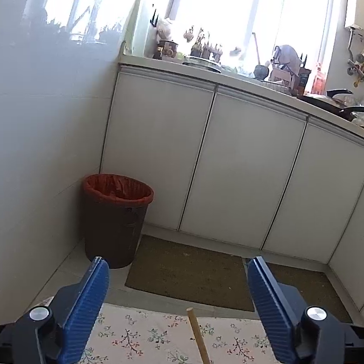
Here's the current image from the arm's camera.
- the red liner at 117,188 z distance from camera (mm): 1033
- the white cabinets at 248,170 z distance from camera (mm): 1059
- the spot at pixel 184,10 z distance from camera (mm): 1456
